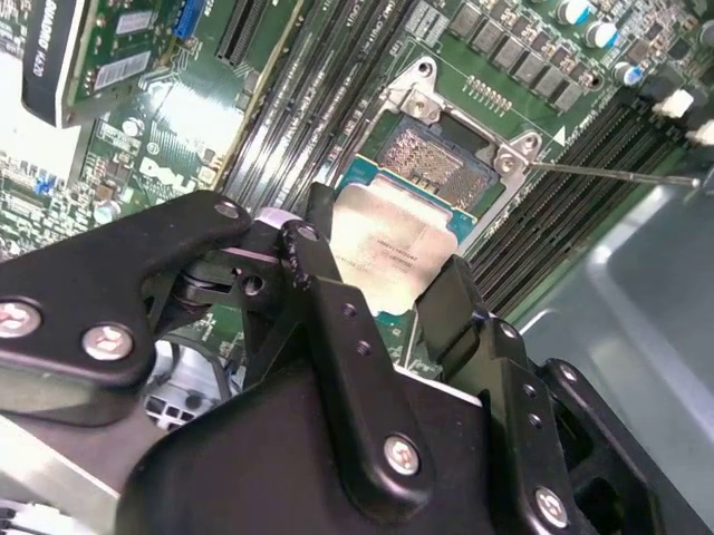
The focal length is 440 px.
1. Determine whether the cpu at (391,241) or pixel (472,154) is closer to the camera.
The cpu at (391,241)
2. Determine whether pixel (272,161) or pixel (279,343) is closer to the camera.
Pixel (279,343)
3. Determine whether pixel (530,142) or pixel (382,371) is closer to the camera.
Pixel (382,371)
